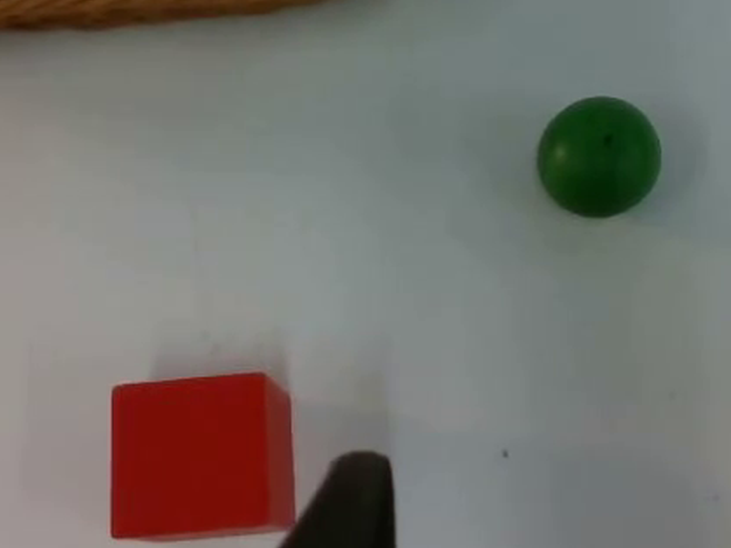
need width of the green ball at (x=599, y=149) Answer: 4.3 cm.
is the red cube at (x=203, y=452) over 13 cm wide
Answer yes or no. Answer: No.
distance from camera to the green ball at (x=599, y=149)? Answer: 37.4 cm.
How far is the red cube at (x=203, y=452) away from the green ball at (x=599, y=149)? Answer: 16.8 cm.
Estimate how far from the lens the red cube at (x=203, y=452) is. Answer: 33.2 cm.
